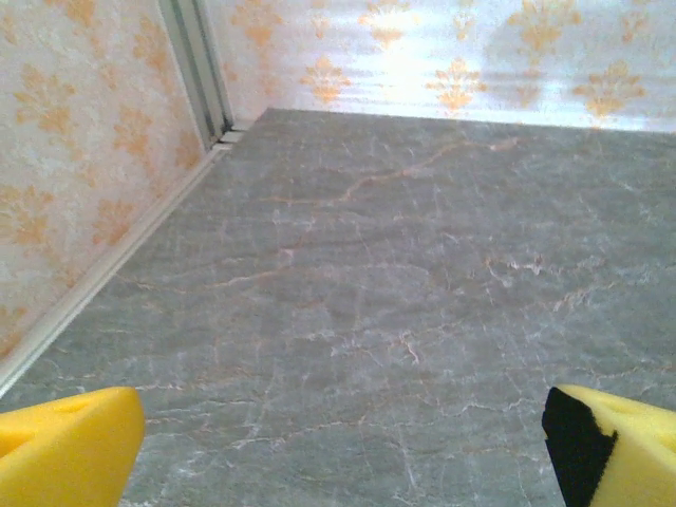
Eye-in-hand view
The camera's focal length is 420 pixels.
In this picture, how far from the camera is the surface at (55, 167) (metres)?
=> Around 0.340 m.
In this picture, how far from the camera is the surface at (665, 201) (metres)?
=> Around 0.324 m.
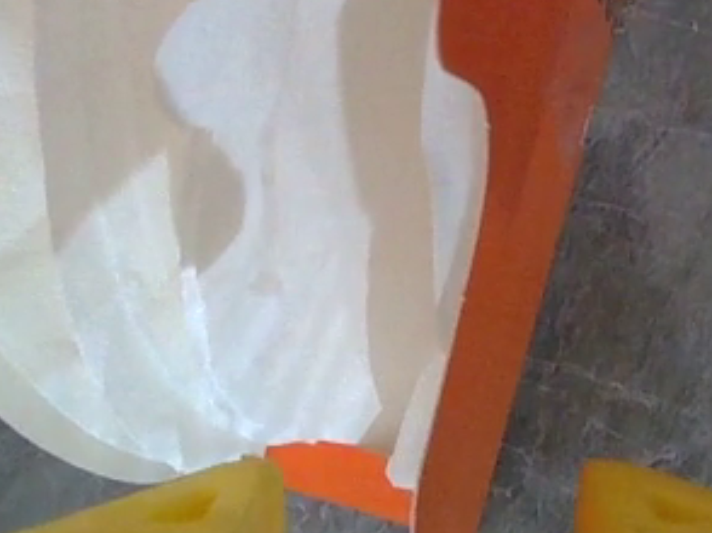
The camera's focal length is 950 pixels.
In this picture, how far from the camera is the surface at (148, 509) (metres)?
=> Around 0.083 m.
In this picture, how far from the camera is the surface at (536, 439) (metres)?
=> Around 0.182 m.
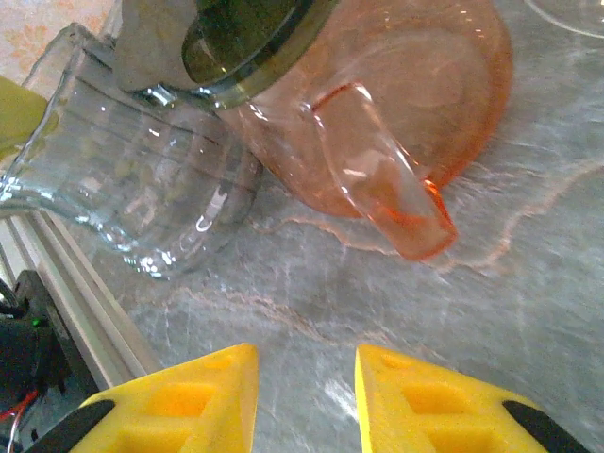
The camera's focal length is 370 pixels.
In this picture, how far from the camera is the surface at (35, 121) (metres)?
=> Around 0.164 m.
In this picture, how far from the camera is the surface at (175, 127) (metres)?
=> Around 0.155 m.
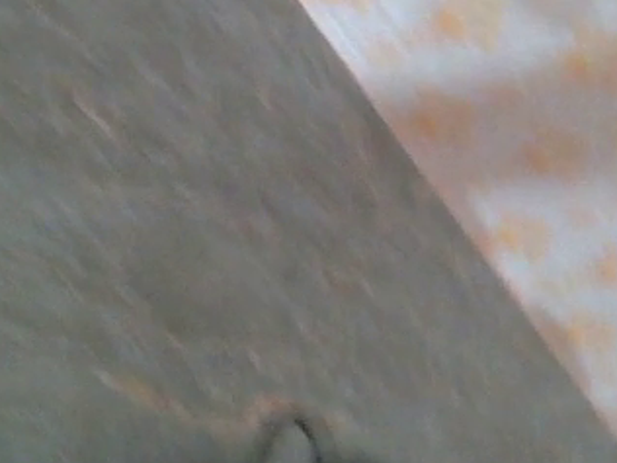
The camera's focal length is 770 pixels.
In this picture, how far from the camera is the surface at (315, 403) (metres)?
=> Around 0.447 m.
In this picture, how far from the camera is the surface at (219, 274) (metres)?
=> Around 0.407 m.
